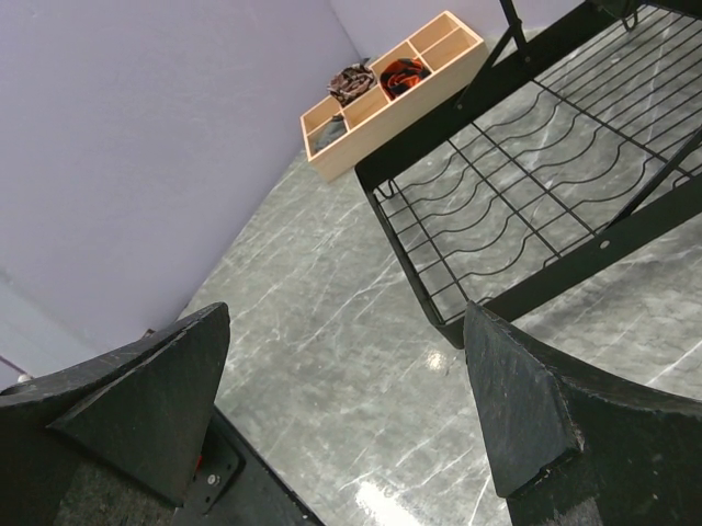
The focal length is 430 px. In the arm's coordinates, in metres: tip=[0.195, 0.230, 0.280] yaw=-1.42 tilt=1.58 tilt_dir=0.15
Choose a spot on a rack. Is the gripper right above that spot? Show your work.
Rack: at (554, 167)
Spot straight below the gripper: (554, 481)
Offset right in the picture ≈ 0.086 m
Offset up in the picture ≈ 0.306 m
Picture right, in the arm's axes = (cos(yaw), sin(yaw)) = (cos(-1.42), sin(-1.42)) = (0.150, -0.989)
Picture up, in the arm's axes = (-sin(yaw), cos(yaw)) = (0.989, 0.150)
Move = offset right * picture right + offset up * picture up = 0.086 * (0.150, -0.989) + 0.306 * (0.989, 0.150) = (0.316, -0.039) m
New position = tip + move = (0.195, 0.230) + (0.316, -0.039) = (0.511, 0.191) m
Distance to move = sqrt(0.316^2 + (-0.039)^2) = 0.318 m
Lined up (within 0.02 m)? 0.318 >= 0.02, so no
